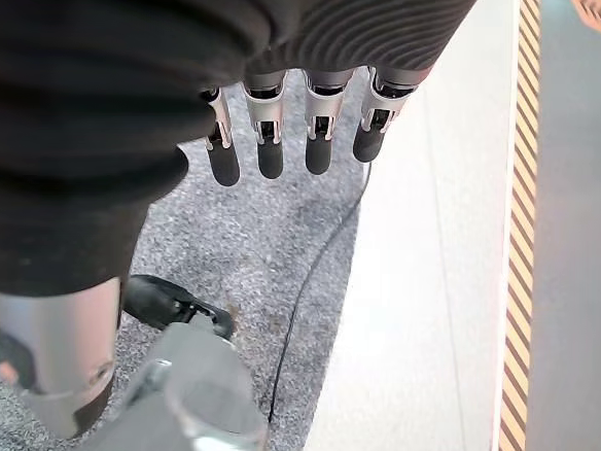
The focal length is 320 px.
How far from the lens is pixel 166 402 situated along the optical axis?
0.554 feet

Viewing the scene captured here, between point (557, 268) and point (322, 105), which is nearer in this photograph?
point (322, 105)

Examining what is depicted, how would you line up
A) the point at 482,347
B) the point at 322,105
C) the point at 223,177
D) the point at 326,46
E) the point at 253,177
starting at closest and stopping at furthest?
the point at 326,46 < the point at 322,105 < the point at 223,177 < the point at 253,177 < the point at 482,347

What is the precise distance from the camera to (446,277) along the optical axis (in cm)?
76.4

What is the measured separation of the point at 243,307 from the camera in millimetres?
583

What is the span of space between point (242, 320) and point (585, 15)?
4.887 ft

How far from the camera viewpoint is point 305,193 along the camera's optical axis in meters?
0.668

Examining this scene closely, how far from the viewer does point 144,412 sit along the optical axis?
15.7cm

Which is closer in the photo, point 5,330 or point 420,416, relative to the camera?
point 5,330

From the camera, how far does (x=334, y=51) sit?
0.349ft

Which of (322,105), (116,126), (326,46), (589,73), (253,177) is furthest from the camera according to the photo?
(589,73)

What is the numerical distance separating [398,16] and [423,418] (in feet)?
2.565

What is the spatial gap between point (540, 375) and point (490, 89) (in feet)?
2.497

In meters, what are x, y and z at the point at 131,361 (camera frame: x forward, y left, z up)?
(0.512, 0.276, -0.224)

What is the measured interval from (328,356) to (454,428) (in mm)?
341

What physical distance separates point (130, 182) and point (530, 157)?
1.121m

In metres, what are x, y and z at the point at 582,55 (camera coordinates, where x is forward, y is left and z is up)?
(1.099, -0.915, 0.551)

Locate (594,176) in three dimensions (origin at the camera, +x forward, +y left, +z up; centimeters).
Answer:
(100.9, -88.1, 14.5)

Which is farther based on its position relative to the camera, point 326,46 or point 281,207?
point 281,207

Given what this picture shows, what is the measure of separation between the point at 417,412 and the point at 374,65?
74.6 centimetres

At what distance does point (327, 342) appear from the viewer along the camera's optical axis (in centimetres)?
62.7

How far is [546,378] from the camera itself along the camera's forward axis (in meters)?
0.812

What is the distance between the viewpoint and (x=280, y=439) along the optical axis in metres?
0.565
